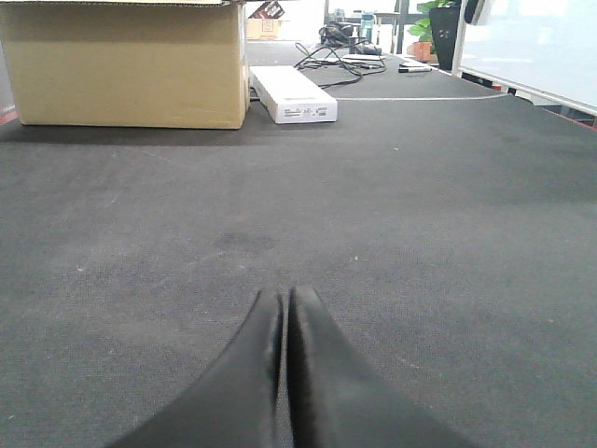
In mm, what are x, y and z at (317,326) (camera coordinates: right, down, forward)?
(6, 25, 96)

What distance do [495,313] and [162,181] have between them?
485 millimetres

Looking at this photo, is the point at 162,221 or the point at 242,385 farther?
the point at 162,221

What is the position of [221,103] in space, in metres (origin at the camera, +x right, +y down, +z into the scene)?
(-0.140, -0.208, 0.955)

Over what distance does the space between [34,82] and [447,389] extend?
3.031 feet

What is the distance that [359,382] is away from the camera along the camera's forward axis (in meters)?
0.076

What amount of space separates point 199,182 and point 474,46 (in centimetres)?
133.9

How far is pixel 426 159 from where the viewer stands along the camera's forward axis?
812 mm

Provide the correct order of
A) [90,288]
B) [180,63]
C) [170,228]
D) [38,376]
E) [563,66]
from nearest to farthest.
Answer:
[38,376] → [90,288] → [170,228] → [180,63] → [563,66]

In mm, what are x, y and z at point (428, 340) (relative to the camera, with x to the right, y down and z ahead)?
(112, 110, 374)

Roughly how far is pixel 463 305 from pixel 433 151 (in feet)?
1.603

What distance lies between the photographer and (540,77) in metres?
1.262

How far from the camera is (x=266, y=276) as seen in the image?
45.6cm

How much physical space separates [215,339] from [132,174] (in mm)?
427

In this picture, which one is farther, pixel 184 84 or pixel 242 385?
pixel 184 84

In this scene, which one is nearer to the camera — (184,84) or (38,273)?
(38,273)

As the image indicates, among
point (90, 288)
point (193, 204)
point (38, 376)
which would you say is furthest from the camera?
point (193, 204)

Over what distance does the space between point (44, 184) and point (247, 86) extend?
56.6 centimetres

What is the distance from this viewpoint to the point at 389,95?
135.7 cm

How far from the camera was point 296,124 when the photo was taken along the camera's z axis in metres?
1.031

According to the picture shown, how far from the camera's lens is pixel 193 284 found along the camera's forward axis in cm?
44.2

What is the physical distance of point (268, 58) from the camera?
7.237 ft

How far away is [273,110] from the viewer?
1058mm
